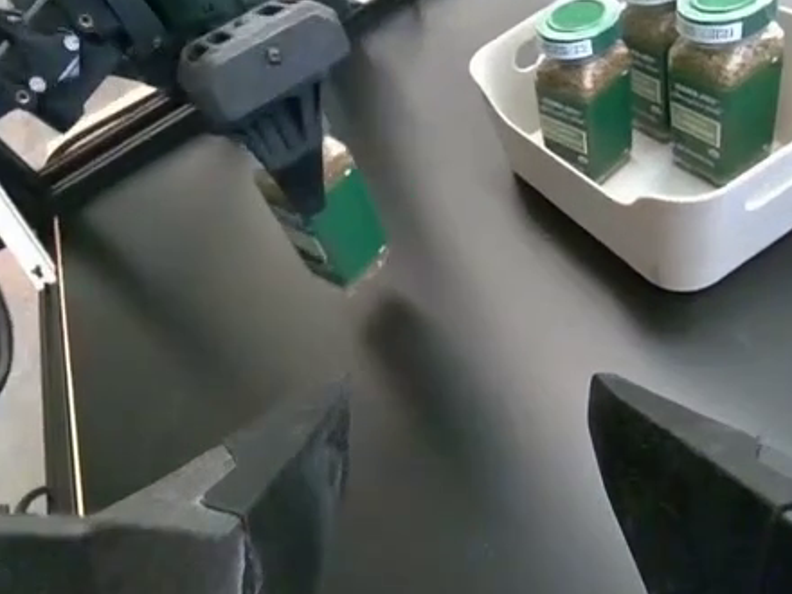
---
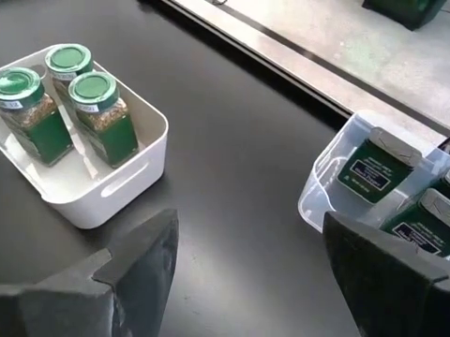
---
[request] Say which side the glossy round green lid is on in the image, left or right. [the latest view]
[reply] left
